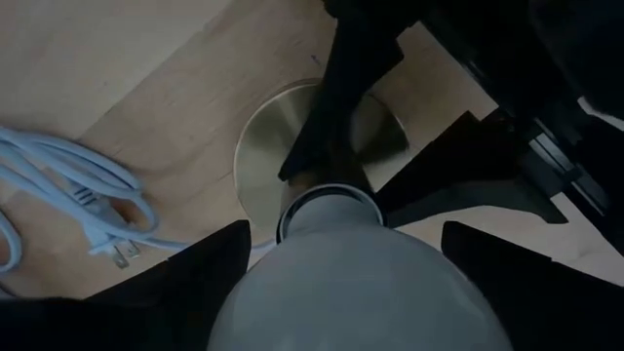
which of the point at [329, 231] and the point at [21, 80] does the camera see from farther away point at [21, 80]
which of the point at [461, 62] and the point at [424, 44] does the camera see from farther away point at [424, 44]
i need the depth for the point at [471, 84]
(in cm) 17.0
